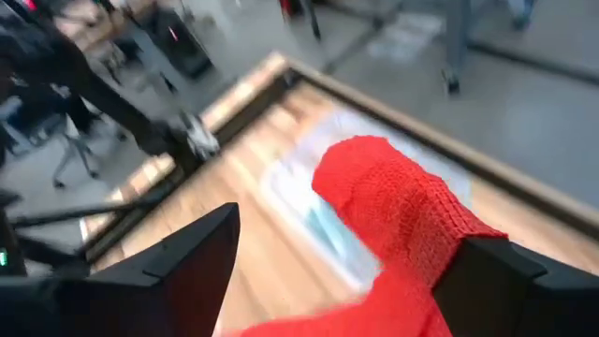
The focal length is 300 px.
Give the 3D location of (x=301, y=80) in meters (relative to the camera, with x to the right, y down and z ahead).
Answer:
(0.010, -0.237, 0.829)

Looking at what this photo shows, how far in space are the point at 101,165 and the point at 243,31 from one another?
1780 millimetres

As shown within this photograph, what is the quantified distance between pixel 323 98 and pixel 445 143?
32.3 cm

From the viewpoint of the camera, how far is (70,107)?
2.345 m

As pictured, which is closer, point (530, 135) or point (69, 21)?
point (530, 135)

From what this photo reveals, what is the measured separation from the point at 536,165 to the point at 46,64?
1540 millimetres

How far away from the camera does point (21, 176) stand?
3.105 m

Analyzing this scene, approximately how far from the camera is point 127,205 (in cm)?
73.1

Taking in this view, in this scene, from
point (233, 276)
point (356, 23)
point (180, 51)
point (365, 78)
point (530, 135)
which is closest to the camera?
point (233, 276)

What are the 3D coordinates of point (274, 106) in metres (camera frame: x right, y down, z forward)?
(-0.064, -0.165, 0.819)

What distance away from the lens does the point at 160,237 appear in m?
0.719

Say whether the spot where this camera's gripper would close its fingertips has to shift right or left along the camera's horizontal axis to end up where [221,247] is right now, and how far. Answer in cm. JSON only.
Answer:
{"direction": "left", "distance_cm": 3.2}

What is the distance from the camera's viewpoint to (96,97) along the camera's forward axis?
54.5cm

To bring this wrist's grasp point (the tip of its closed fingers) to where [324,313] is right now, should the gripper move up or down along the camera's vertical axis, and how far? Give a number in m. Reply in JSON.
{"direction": "down", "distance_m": 0.216}

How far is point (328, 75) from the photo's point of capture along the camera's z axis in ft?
6.643

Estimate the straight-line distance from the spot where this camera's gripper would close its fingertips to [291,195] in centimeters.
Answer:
53.1

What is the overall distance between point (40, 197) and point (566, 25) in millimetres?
4005

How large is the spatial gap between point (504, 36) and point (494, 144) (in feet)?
2.349

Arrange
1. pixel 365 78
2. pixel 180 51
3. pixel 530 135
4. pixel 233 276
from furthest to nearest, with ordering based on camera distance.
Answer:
1. pixel 180 51
2. pixel 365 78
3. pixel 530 135
4. pixel 233 276

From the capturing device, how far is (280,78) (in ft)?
2.813

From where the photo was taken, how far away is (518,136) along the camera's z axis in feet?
4.228

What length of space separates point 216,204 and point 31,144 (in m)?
2.417

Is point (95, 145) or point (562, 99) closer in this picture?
point (562, 99)

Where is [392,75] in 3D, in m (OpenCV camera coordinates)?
(0.558, -0.543, 1.782)

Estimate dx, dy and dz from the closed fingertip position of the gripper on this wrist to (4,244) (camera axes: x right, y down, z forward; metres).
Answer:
(-0.311, 0.061, 0.196)

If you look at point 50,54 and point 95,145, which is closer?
point 50,54

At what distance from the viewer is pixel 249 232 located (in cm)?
62.8
